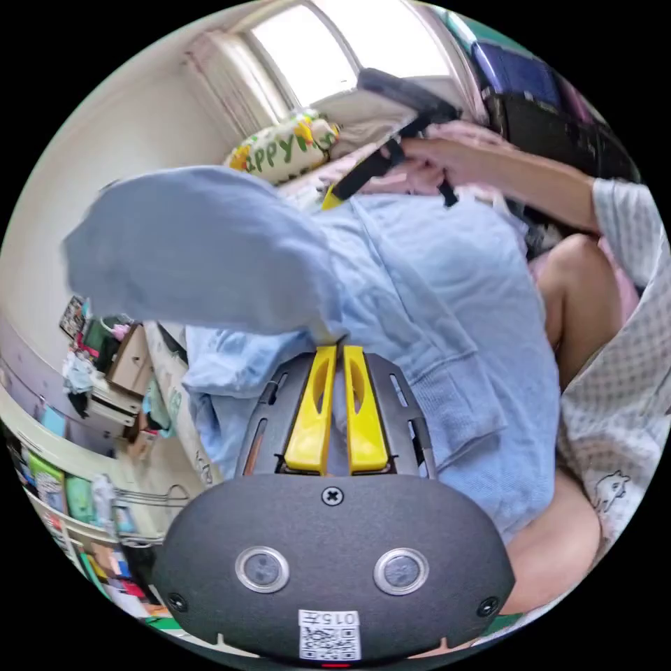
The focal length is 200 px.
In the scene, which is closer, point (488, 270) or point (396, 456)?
point (396, 456)

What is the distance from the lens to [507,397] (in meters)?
0.14

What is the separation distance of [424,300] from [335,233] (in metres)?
0.25

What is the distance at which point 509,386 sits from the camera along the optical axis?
145mm

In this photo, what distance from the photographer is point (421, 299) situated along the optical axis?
0.21 m

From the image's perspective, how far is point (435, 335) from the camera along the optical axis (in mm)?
183

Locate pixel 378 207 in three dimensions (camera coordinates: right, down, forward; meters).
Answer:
(0.094, -0.312, 0.388)

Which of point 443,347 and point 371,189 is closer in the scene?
point 443,347

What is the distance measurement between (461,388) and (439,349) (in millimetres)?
43

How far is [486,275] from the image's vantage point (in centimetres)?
21.0

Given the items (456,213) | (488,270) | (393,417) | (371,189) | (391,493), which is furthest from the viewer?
(371,189)

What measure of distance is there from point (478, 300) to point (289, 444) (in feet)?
0.81

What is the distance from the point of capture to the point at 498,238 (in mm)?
236

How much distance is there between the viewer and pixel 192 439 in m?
0.29

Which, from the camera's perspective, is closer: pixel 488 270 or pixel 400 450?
pixel 400 450

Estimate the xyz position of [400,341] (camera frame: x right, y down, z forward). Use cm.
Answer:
(6.3, -0.1, 19.2)

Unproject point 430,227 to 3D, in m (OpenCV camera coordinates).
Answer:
(0.167, -0.207, 0.295)

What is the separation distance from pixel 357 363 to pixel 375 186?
1.878 ft

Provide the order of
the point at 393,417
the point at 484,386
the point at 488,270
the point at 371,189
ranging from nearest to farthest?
the point at 393,417
the point at 484,386
the point at 488,270
the point at 371,189

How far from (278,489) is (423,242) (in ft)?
1.15

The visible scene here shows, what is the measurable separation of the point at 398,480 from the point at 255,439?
5.3 centimetres

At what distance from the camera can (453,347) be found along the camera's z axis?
170 mm

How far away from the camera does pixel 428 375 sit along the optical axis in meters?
0.16
